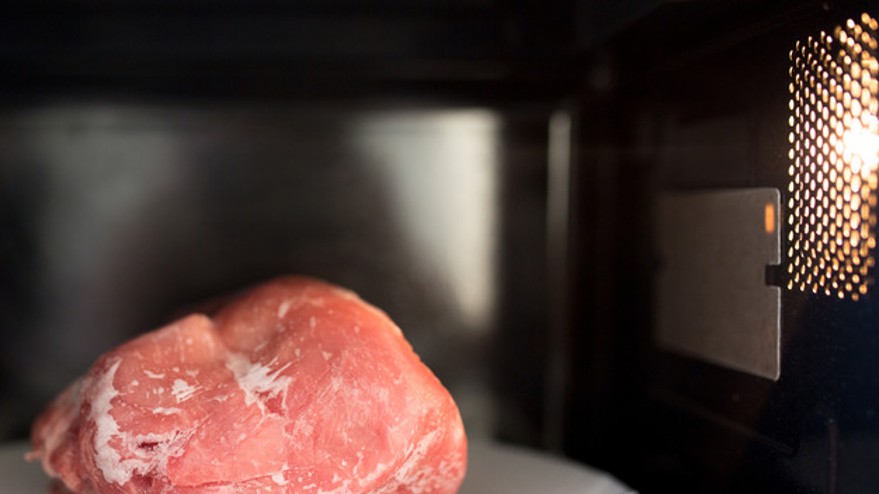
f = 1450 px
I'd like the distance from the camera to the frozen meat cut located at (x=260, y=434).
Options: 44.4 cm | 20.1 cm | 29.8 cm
44.4 cm
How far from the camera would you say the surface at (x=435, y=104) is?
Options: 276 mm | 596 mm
596 mm
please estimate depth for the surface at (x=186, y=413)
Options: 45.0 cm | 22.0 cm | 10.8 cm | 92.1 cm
45.0 cm
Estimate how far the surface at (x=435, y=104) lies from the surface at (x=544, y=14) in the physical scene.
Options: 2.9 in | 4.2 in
2.9 in
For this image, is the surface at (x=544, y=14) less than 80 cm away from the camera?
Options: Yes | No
Yes
